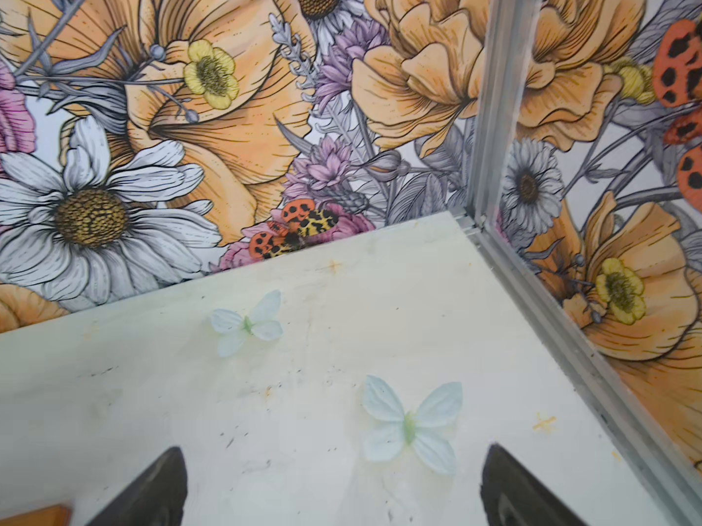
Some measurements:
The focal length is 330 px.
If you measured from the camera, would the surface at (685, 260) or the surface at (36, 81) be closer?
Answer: The nearer to the camera, of the surface at (685, 260) and the surface at (36, 81), is the surface at (685, 260).
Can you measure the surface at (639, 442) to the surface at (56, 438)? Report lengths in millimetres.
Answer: Measured in 3D, the distance from the surface at (639, 442) to the surface at (56, 438) is 617 millimeters.
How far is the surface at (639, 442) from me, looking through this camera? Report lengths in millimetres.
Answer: In this image, the depth of the surface at (639, 442) is roughly 313 millimeters.
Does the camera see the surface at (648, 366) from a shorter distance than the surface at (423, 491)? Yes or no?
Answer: No.
